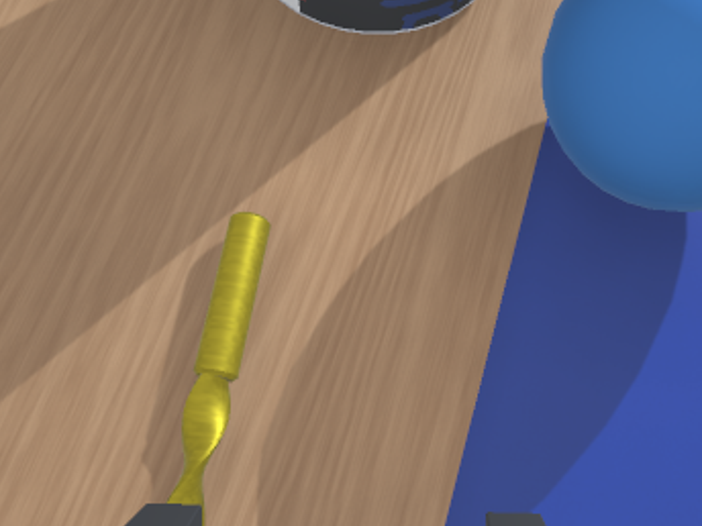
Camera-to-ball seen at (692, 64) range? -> 0.117 metres
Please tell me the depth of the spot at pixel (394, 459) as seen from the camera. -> 0.147 metres
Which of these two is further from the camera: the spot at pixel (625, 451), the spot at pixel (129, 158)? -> the spot at pixel (129, 158)
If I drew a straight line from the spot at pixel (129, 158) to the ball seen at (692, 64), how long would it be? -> 0.121 metres
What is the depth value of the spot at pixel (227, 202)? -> 0.169 metres
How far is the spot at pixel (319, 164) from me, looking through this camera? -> 0.172 metres
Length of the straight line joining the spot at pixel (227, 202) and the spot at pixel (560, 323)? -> 0.078 metres
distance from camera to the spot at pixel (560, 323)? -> 0.156 metres
